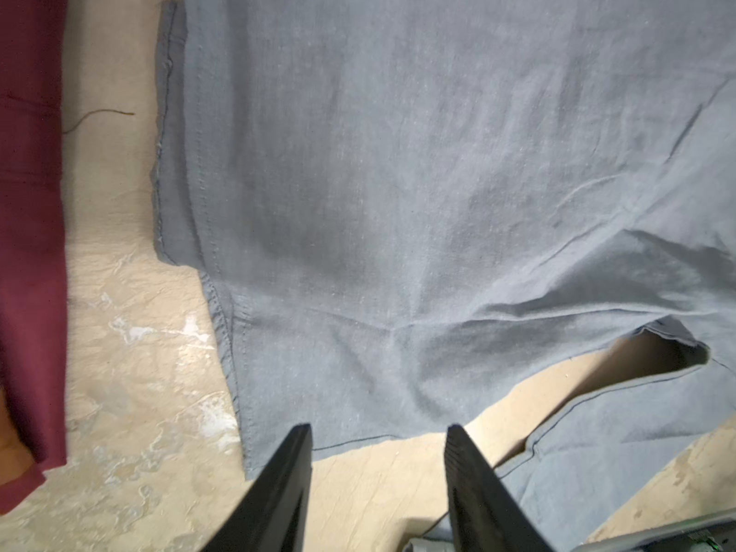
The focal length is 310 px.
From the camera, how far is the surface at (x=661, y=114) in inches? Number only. 6.3
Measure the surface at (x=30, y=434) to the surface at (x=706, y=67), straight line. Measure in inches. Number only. 14.4
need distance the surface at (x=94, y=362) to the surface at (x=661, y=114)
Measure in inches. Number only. 12.2
